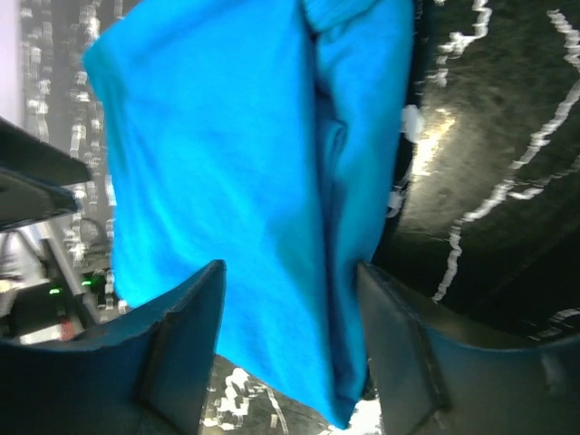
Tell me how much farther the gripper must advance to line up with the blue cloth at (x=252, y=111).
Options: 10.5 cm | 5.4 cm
5.4 cm
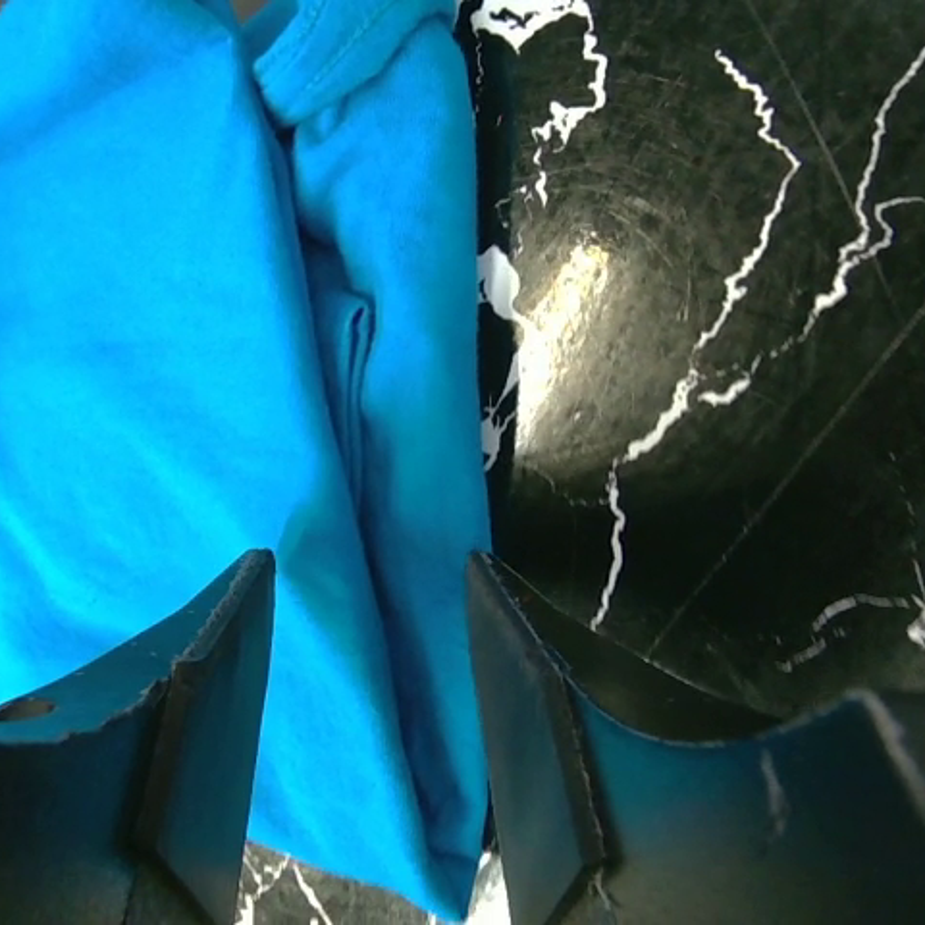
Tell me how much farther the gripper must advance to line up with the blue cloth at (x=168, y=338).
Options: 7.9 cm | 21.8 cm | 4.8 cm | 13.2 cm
4.8 cm
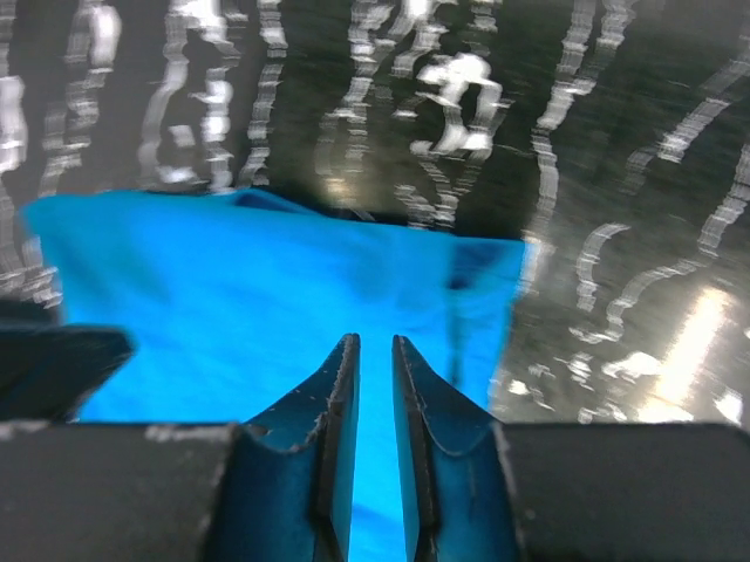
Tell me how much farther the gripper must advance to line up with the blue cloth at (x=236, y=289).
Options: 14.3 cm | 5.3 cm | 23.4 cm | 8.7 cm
5.3 cm
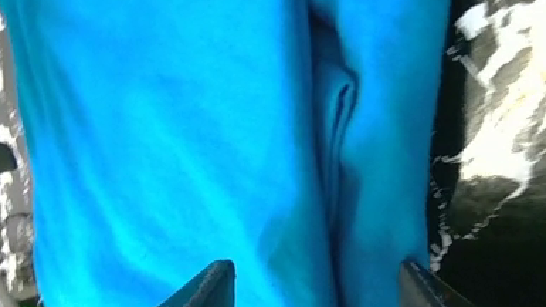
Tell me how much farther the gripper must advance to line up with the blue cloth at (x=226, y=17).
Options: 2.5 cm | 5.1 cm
5.1 cm
